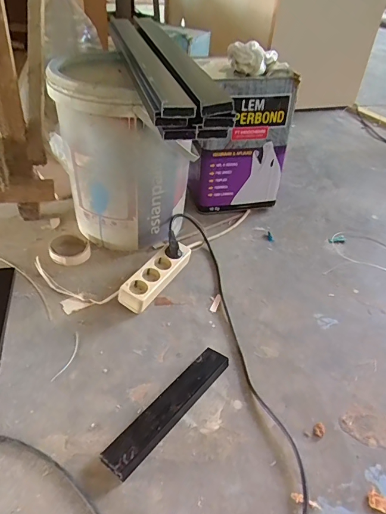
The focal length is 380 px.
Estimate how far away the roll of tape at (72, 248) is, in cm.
88.6
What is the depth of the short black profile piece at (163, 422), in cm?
61.1
